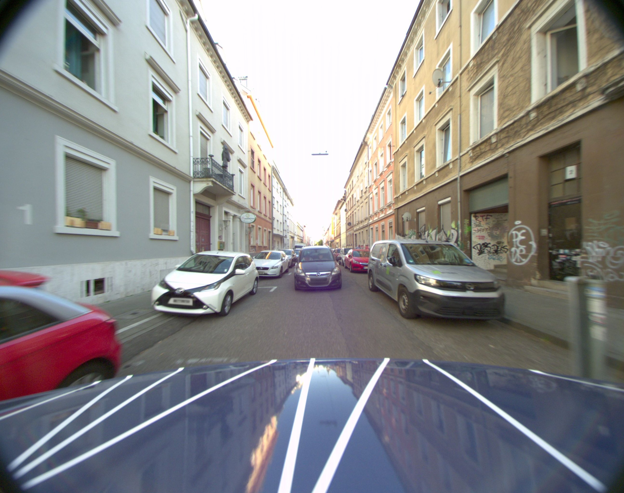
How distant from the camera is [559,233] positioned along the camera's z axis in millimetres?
5930

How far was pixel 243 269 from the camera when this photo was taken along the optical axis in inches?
257

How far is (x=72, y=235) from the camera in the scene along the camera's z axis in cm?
509

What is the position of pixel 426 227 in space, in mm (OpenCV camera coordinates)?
(6465, -1233, 12523)

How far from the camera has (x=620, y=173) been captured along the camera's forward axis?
4471mm

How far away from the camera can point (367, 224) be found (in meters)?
26.8

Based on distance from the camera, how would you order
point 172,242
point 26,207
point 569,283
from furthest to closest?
point 172,242 > point 569,283 > point 26,207

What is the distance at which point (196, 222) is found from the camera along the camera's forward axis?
11.0m

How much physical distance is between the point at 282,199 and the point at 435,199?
27.0m

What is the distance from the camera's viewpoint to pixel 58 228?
4.83 m

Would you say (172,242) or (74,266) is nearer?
(74,266)

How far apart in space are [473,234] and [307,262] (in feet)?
23.3

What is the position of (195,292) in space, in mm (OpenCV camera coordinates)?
(-2545, 940, 4731)

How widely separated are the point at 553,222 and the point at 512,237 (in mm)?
1033

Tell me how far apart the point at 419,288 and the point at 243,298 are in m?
4.67

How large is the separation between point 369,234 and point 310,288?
66.8ft

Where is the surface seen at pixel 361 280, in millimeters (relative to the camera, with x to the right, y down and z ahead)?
(2434, 1602, 11014)

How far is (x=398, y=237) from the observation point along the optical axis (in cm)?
1691

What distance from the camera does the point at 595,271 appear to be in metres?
4.85

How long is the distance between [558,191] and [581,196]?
3.35 feet

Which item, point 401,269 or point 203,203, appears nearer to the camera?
point 401,269

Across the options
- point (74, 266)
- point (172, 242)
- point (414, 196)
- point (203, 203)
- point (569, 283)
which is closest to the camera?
point (74, 266)

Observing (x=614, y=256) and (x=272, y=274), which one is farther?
(x=272, y=274)
